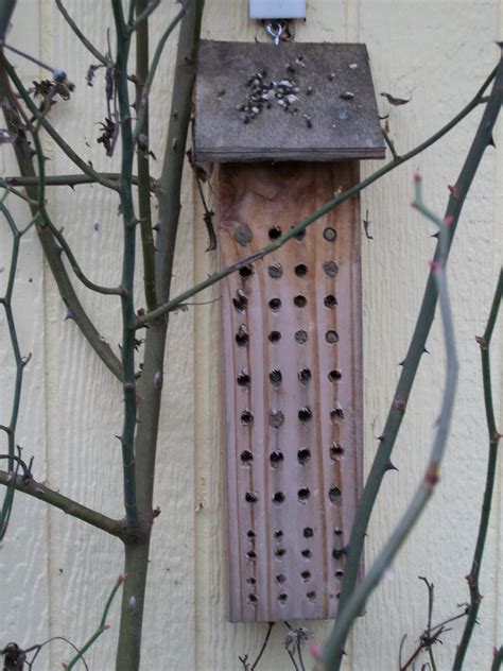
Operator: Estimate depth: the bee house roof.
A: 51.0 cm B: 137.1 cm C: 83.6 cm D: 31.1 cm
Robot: C
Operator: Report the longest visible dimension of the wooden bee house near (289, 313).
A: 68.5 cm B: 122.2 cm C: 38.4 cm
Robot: C
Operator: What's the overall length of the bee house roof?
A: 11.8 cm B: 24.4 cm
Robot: A
